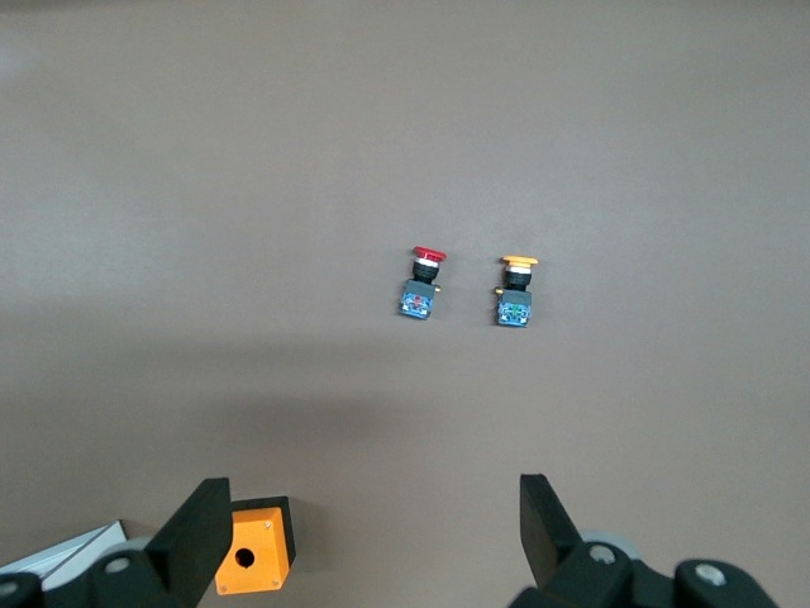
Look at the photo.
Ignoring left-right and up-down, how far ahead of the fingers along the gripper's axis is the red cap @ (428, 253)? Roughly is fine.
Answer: about 38 cm
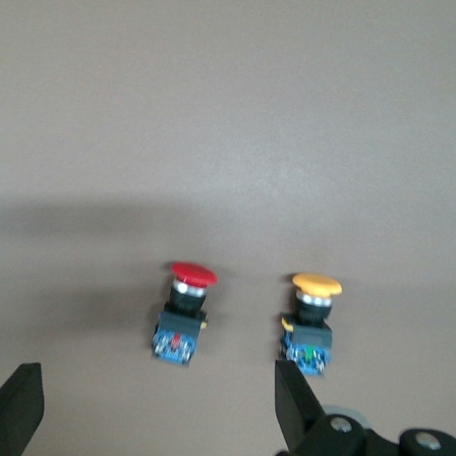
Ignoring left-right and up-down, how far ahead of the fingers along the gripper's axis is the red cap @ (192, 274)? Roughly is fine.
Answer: about 14 cm
